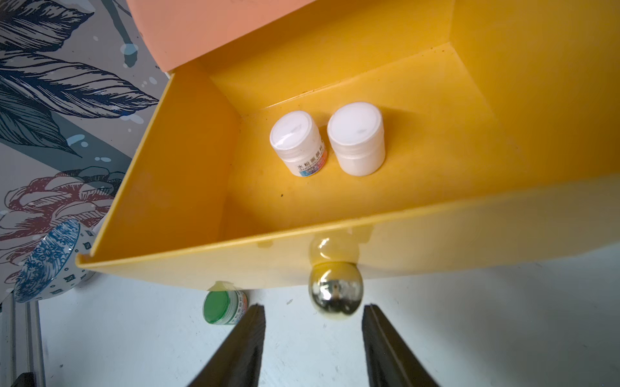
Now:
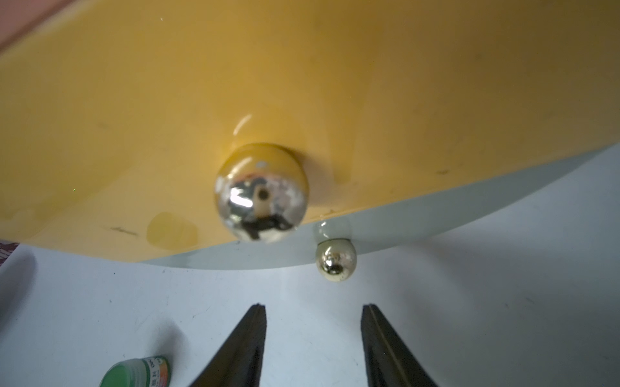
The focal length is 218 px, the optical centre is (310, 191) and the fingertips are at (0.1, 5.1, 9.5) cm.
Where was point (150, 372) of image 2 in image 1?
[238, 297]
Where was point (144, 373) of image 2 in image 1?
[235, 298]
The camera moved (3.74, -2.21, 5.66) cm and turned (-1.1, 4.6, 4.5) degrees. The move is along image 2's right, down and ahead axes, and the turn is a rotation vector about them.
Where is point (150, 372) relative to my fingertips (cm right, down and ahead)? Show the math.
Same point in image 1: (238, 297)
Lens distortion: small
Without the rotation = (238, 297) rotated by (1.1, -4.6, -4.5) degrees = (228, 301)
Parallax in x = 228 − 150 = 78 px
Pixels from centre = 228 − 310 = -82 px
Depth = (focal length × move right − pixels from centre × move ahead) / parallax = (218 × 3.74 − (-82) × 5.66) / 78 = (815.32 − (-464.12)) / 78 = 1279.44 / 78 = 16.4 cm
Right of the camera ≈ -12.1 cm
Down from the camera ≈ 12.8 cm
From the fingertips = (right, down, depth) − fingertips = (-12.1, 12.8, 16.4) − (0.1, 5.1, 9.5) = (-12.2, 7.7, 6.9) cm
If I closed now, would that point be between the fingertips? no
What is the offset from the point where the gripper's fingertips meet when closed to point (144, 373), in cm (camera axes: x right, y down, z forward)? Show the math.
Same point in image 1: (235, 298)
Lens distortion: small
Without the rotation = (235, 298) rotated by (1.1, -4.6, -4.5) degrees = (224, 302)
Parallax in x = 224 − 144 = 80 px
Pixels from centre = 224 − 310 = -86 px
Depth = (focal length × move right − pixels from centre × move ahead) / parallax = (218 × 3.74 − (-86) × 5.66) / 80 = (815.32 − (-486.76)) / 80 = 1302.08 / 80 = 16.3 cm
Right of the camera ≈ -12.6 cm
Down from the camera ≈ 12.8 cm
From the fingertips = (right, down, depth) − fingertips = (-12.6, 12.8, 16.3) − (0.1, 5.1, 9.5) = (-12.7, 7.7, 6.8) cm
If I closed now, would that point be between the fingertips? no
